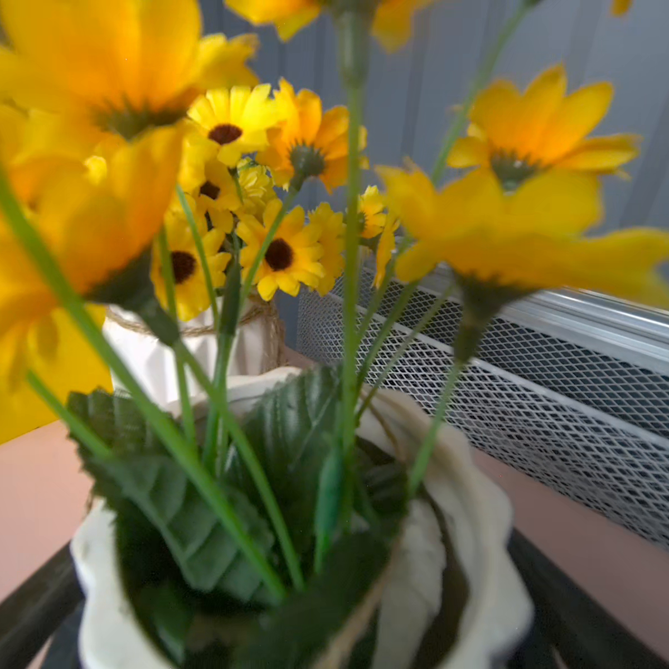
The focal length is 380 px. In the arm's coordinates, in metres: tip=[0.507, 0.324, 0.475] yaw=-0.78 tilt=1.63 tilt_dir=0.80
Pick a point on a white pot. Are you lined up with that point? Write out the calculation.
White pot: at (478, 512)
Where the gripper would land if lowered vertically: (306, 542)
Gap right in the image ≈ 0.031 m
Gap up in the image ≈ -0.014 m, after correcting for the viewing angle (in raw pixels, the point is above the landing spot)
Image right, in the arm's axes = (cos(yaw), sin(yaw)) = (cos(-0.78), sin(-0.78)) = (0.711, -0.703)
Image up, in the arm's axes = (-sin(yaw), cos(yaw)) = (0.703, 0.711)
Move = gap right × image right + gap up × image up = 0.031 × (0.711, -0.703) + (-0.014) × (0.703, 0.711) = (0.012, -0.032) m
Goal = tip + move = (0.507, 0.324) + (0.012, -0.032) = (0.519, 0.292) m
Length of the move = √(0.012² + (-0.032)²) = 0.034 m
Lined up (within 0.02 m)? 0.034 ≥ 0.02, so no
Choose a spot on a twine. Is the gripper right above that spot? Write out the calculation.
Twine: at (273, 319)
Where the gripper would land if lowered vertically: (306, 542)
Gap right in the image ≈ -0.018 m
Gap up in the image ≈ 0.110 m
Image right, in the arm's axes = (cos(yaw), sin(yaw)) = (cos(-0.78), sin(-0.78)) = (0.711, -0.703)
Image up, in the arm's axes = (-sin(yaw), cos(yaw)) = (0.703, 0.711)
Move = gap right × image right + gap up × image up = -0.018 × (0.711, -0.703) + 0.110 × (0.703, 0.711) = (0.065, 0.091) m
Goal = tip + move = (0.507, 0.324) + (0.065, 0.091) = (0.572, 0.415) m
Length of the move = √(0.065² + 0.091²) = 0.112 m
Lined up (within 0.02 m)? 0.112 ≥ 0.02, so no
